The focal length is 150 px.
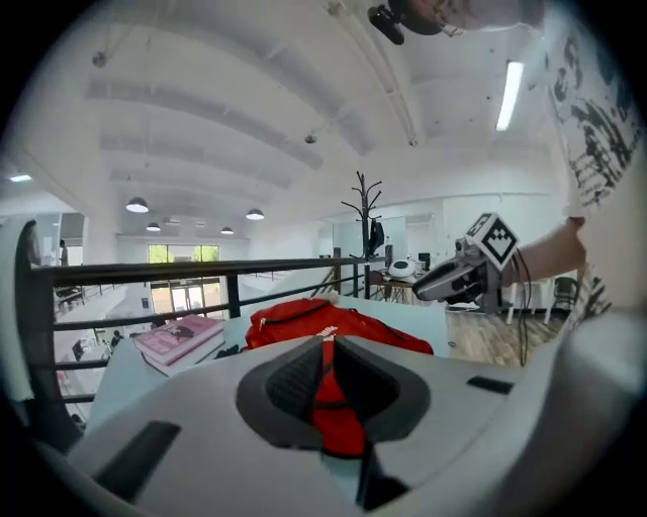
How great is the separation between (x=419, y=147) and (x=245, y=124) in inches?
149.52

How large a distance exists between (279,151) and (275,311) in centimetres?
438.2

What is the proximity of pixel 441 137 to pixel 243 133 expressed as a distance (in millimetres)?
4274

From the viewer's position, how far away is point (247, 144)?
3020mm

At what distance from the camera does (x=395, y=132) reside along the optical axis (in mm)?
2542

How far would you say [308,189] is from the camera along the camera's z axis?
15.092ft

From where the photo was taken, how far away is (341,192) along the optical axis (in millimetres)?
3926

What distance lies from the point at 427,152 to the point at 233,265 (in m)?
3.963

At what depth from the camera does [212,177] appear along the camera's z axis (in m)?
3.854

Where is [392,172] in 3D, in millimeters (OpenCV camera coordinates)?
(1588, -1992, 3067)

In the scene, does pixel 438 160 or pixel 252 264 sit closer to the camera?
pixel 252 264

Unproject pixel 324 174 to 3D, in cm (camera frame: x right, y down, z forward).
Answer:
(0.2, -251.6, 420.6)

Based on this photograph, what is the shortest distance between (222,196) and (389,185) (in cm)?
554.1

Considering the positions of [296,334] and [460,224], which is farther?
[460,224]

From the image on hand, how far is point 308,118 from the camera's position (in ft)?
8.073

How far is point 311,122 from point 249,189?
136.43 inches

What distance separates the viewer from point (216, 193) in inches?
179.71

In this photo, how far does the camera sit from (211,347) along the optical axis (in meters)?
0.371

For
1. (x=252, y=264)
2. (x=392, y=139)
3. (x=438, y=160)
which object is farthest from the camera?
(x=392, y=139)

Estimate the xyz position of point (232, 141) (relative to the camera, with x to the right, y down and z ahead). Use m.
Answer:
(-2.220, -2.820, 2.810)

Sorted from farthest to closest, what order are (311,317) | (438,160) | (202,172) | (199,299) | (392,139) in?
(199,299) > (202,172) > (392,139) > (438,160) > (311,317)

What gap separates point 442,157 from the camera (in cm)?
232.8
